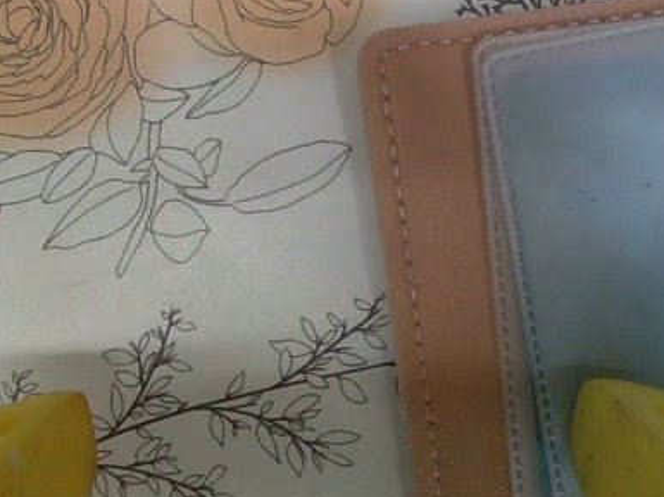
left or right to line up w/ the tan wallet? right
What's the approach distance from the fingertips to the tan wallet? 0.007m
For the gripper to line up with the tan wallet, what vertical move in the end effector's frame is needed? 0.008m up
